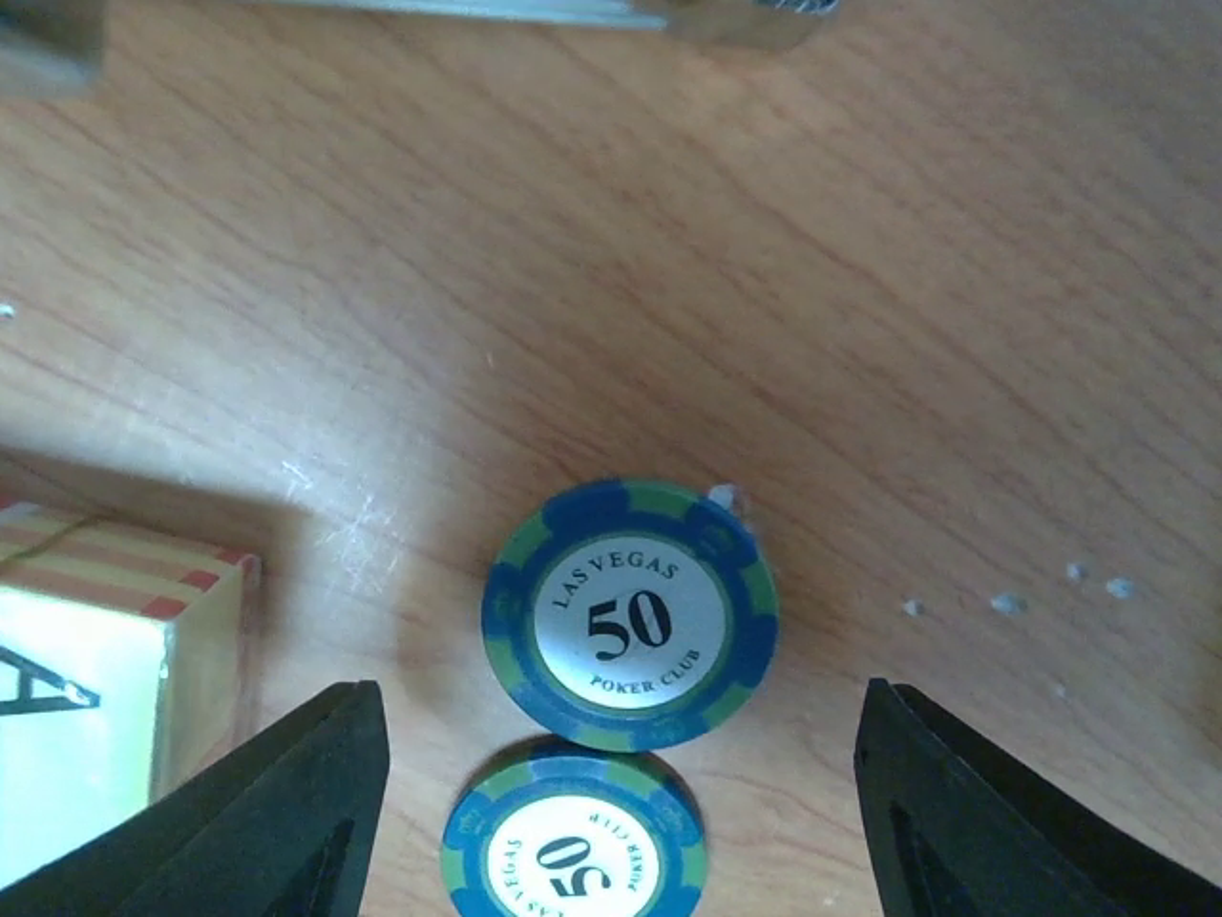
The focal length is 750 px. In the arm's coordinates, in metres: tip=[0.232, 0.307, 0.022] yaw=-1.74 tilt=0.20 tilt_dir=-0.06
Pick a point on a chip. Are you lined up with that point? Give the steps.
Chip: pixel (631, 600)
Going straight down, the gripper lands at: (622, 686)
Gap right in the image: about 0.001 m
Gap up in the image: about 0.012 m
Image right, in the arm's axes = (cos(yaw), sin(yaw)) = (cos(-1.74), sin(-1.74)) = (-0.168, -0.986)
Image up, in the arm's axes = (-sin(yaw), cos(yaw)) = (0.986, -0.168)
Move = gap right * image right + gap up * image up = 0.001 * (-0.168, -0.986) + 0.012 * (0.986, -0.168) = (0.012, -0.003) m
Goal = tip + move = (0.232, 0.307) + (0.012, -0.003) = (0.244, 0.304) m
Length of the move = sqrt(0.012^2 + (-0.003)^2) = 0.012 m
Lined up (within 0.02 m)? 0.012 < 0.02, so yes
